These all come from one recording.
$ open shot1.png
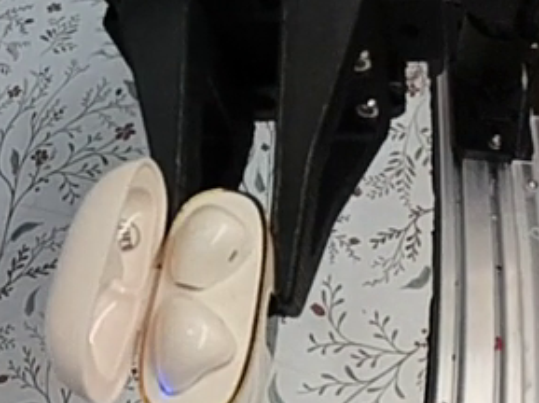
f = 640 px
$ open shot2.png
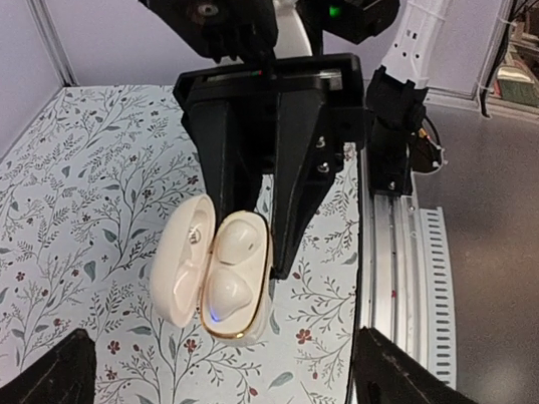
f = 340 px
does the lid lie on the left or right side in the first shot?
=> left
